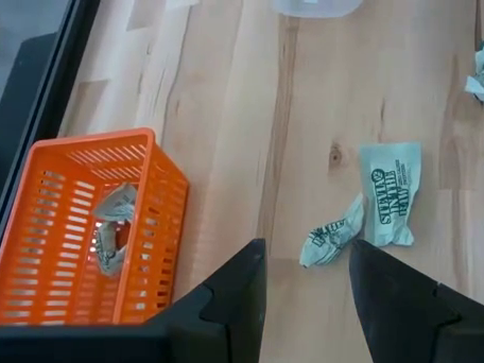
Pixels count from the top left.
Which direction along each gripper axis, and how far, to get the fingertips on the orange basket located at 52,290? No need to be exact. Answer: Left: 17 cm; down: 9 cm; forward: 11 cm
If I'm the end effector, what's the offset to the pale green packet located at 389,160 from my fingertips? No need to be exact. Answer: Right: 5 cm; up: 1 cm; forward: 10 cm
